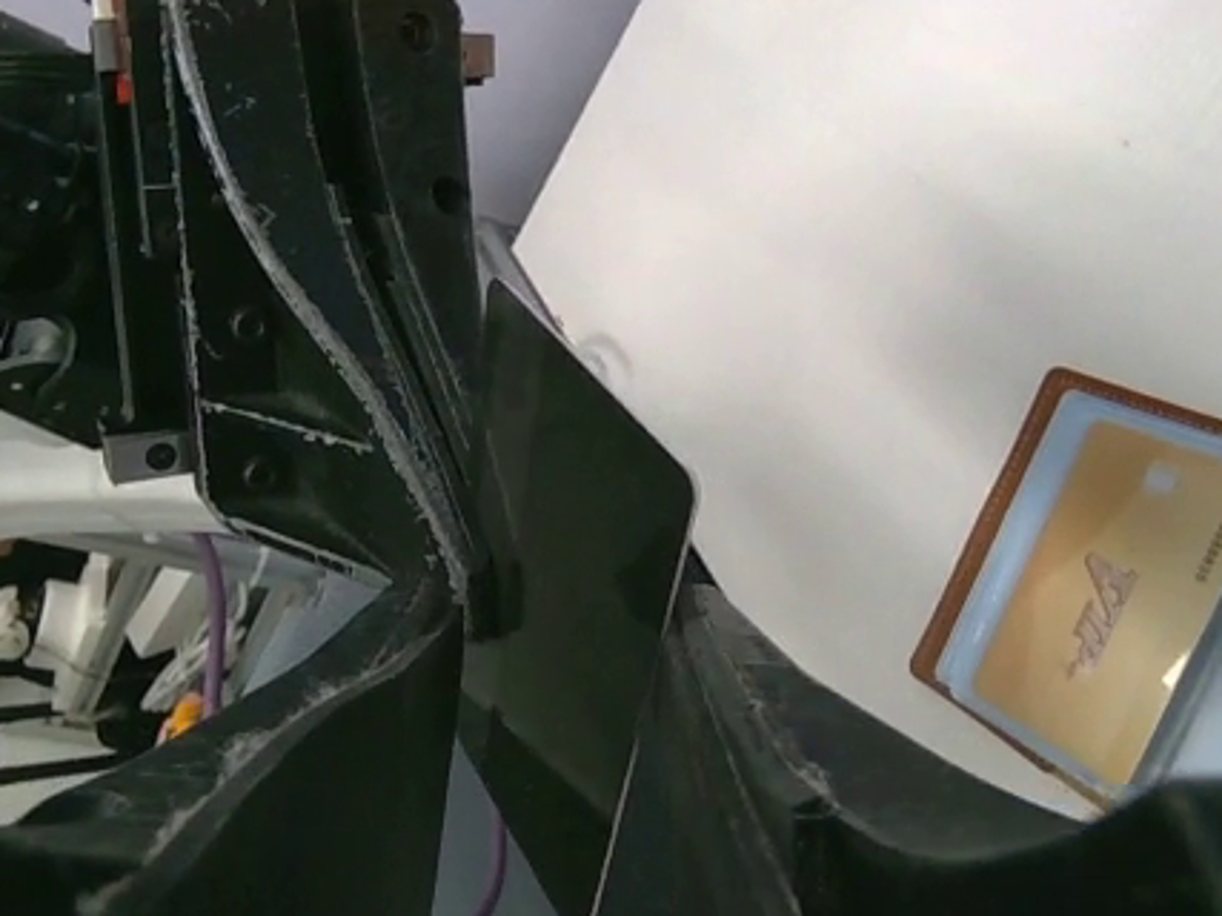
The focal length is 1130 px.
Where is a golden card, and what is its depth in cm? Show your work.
Pixel: (1154, 522)
Opposite edges: (1048, 744), (1189, 446)
Size in the image = sqrt((1189 - 1048)**2 + (744 - 446)**2) = 330 px
Real size ~ 8.6 cm
Distance = focal length * real size / size in the image = 1130 * 8.6 / 330 = 29.4 cm
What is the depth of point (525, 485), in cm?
15.6
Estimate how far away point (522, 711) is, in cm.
16.9
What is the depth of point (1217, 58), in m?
0.317
